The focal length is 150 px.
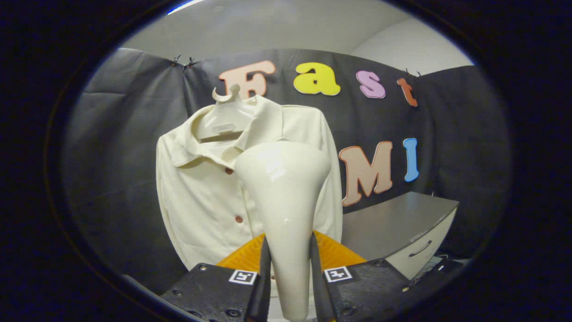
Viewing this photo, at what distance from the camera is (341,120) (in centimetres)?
64.5

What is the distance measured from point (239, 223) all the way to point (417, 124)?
114.5cm

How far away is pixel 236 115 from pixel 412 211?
2.111ft

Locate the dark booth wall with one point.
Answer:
(111,147)

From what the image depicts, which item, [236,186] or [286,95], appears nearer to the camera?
[236,186]

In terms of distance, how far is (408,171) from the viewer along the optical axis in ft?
2.291

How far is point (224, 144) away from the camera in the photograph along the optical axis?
0.266 meters

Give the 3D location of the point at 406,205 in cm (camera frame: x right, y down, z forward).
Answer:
(47.8, 20.0, 44.2)

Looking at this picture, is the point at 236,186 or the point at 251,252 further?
the point at 236,186

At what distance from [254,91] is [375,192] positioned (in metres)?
0.814

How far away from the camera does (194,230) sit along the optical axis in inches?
9.37

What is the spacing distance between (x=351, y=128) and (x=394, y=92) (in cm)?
50.7

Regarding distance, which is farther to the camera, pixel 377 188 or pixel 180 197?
pixel 377 188

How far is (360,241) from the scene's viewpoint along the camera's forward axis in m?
0.318

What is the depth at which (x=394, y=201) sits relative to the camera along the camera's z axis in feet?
1.720

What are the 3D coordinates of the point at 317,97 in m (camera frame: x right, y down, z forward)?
(0.142, -0.338, 0.636)

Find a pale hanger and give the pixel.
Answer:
(225, 116)

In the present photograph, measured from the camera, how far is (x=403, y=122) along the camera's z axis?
2.267ft

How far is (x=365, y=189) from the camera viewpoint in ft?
2.185
